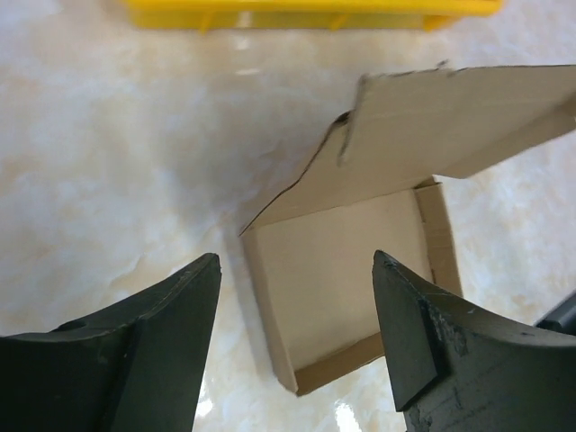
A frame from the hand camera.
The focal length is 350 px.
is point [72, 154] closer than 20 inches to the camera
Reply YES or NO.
YES
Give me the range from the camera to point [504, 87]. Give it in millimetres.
172 millimetres
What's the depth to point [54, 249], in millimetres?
233 millimetres
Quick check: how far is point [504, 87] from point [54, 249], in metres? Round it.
0.28 metres
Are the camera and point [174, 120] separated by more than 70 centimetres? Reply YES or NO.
NO
